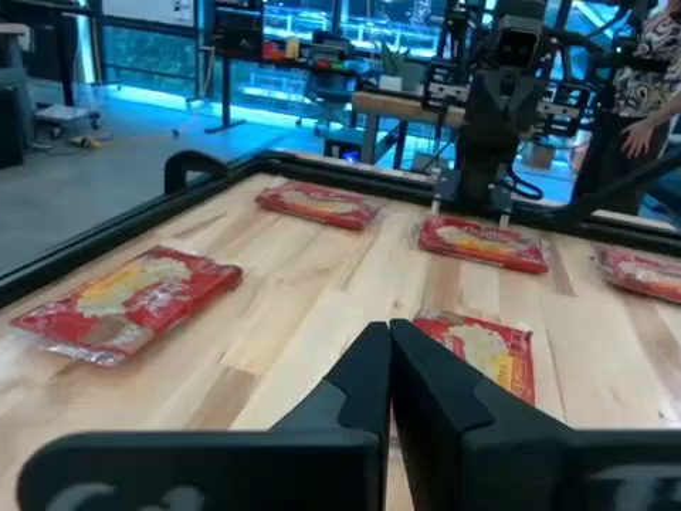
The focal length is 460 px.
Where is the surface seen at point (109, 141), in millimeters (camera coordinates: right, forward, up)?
(-1891, 3770, 935)

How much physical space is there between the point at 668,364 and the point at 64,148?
13.079 ft

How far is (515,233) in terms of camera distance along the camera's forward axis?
658 millimetres

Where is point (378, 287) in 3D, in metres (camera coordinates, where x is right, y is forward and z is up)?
(0.040, 0.492, -0.034)

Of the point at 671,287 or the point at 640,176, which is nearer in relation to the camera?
the point at 671,287

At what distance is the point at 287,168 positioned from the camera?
31.50 inches

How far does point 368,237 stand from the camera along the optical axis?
60.7 centimetres

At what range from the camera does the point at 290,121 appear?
466.4 cm

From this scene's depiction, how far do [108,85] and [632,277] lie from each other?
5.574 m

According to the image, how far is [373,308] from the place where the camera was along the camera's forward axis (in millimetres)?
455

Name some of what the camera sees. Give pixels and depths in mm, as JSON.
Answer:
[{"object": "table", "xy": [568, 341], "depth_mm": 441}]

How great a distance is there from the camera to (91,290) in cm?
39.5

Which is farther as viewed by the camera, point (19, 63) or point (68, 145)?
point (68, 145)

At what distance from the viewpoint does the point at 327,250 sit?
56.0 centimetres

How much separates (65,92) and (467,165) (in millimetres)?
4132

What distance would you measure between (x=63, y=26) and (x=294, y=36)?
1791 millimetres

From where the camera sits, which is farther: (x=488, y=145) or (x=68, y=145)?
(x=68, y=145)

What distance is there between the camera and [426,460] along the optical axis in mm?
75
